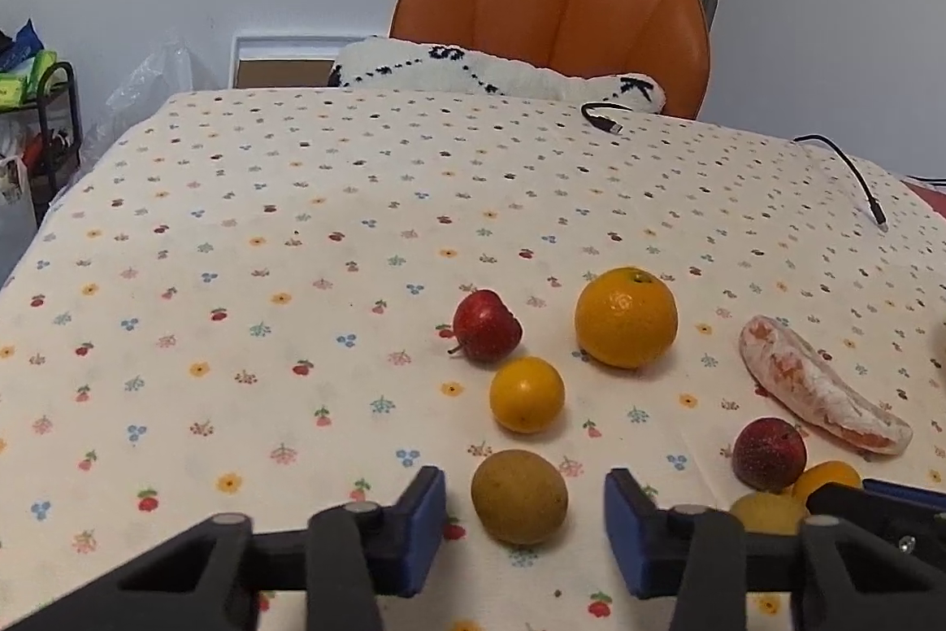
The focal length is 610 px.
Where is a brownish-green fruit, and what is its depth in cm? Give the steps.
Pixel: (518, 491)
Edge pixels: (471, 497), (567, 497)
Size in pixels = 567 - 471 = 96 px
Real size ≈ 2.5 cm
Depth = focal length × real size / size in pixels = 610 × 2.5 / 96 = 15.9 cm
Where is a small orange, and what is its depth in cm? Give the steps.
Pixel: (527, 392)
Edge pixels: (489, 395), (564, 395)
Size in pixels = 564 - 489 = 75 px
Real size ≈ 2.4 cm
Depth = focal length × real size / size in pixels = 610 × 2.4 / 75 = 19.5 cm
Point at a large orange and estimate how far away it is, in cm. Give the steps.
Pixel: (627, 319)
Edge pixels: (574, 317), (677, 317)
Size in pixels = 677 - 574 = 103 px
Real size ≈ 3.9 cm
Depth = focal length × real size / size in pixels = 610 × 3.9 / 103 = 23.1 cm
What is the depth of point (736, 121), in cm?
158.4
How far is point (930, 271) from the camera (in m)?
0.389
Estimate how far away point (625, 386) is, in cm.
22.5
